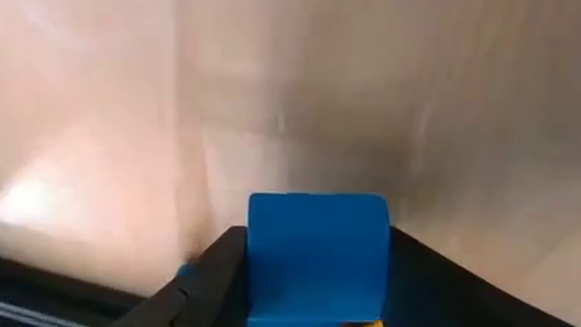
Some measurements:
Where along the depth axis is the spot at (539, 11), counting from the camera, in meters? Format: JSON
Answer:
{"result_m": 0.078}
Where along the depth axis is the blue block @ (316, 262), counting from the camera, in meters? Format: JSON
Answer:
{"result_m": 0.090}
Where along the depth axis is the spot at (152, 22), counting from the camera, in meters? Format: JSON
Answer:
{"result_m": 0.096}
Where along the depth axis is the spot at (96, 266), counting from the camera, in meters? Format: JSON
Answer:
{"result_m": 0.198}
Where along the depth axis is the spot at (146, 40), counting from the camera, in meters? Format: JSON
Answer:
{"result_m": 0.100}
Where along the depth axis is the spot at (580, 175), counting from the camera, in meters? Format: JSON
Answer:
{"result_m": 0.102}
